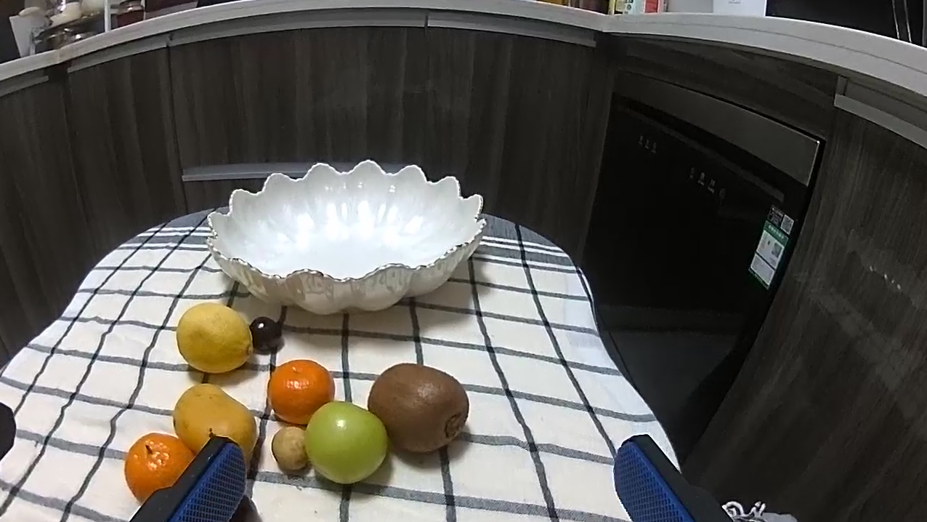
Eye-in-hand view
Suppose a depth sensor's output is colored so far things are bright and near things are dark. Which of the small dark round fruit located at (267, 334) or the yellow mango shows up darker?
The yellow mango
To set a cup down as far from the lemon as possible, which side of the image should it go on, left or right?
Right
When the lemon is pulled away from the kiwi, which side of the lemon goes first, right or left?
Left
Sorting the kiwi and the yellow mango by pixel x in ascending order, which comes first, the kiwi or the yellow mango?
The yellow mango
